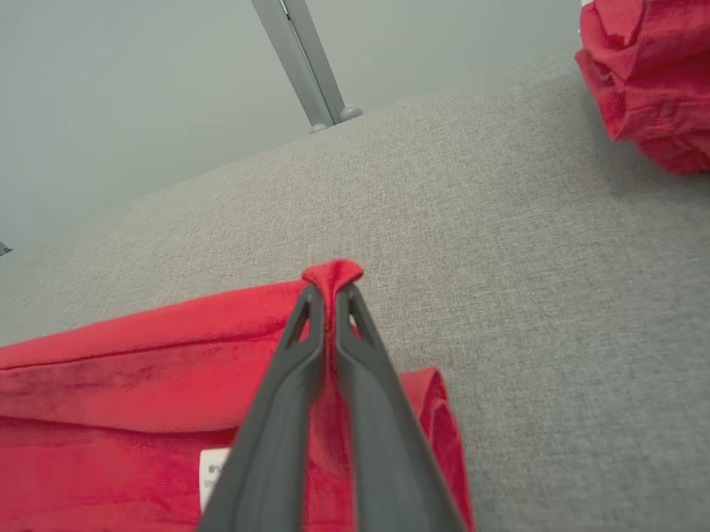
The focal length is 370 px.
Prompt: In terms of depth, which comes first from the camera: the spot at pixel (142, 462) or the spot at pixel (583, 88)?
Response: The spot at pixel (142, 462)

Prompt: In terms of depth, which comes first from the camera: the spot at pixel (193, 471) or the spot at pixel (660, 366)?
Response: The spot at pixel (660, 366)

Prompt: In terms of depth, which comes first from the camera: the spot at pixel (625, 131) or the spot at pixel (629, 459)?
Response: The spot at pixel (629, 459)

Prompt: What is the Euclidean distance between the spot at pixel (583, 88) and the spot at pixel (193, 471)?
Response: 30.4 cm

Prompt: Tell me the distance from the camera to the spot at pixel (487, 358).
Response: 14.8 cm

